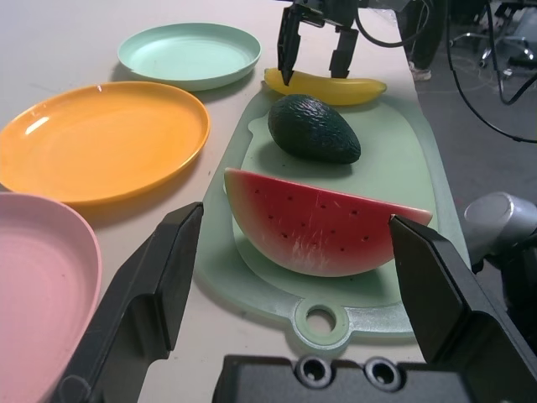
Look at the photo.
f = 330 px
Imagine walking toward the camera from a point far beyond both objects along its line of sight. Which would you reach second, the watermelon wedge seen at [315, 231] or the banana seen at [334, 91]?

The watermelon wedge

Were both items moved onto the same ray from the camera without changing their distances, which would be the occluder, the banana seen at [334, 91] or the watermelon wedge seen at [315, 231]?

The watermelon wedge

